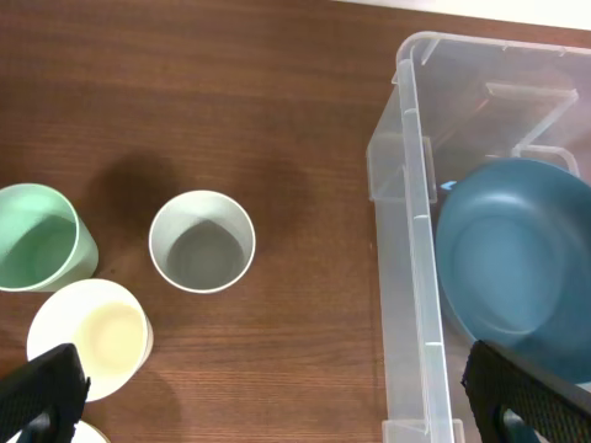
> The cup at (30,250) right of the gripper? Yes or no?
No
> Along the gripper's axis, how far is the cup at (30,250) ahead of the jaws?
0.228 metres
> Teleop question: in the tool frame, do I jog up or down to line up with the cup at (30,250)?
Down
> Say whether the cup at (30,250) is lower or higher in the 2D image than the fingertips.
Higher
